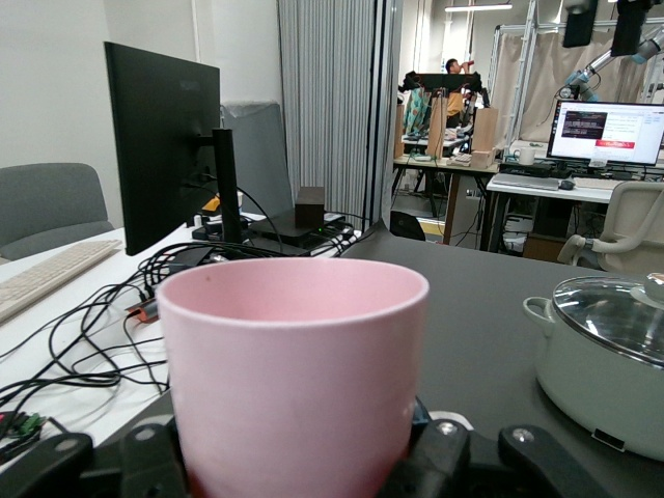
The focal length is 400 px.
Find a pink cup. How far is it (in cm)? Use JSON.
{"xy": [296, 375], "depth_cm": 7.6}
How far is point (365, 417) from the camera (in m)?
0.085
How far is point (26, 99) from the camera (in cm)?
188.2
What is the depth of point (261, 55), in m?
2.286
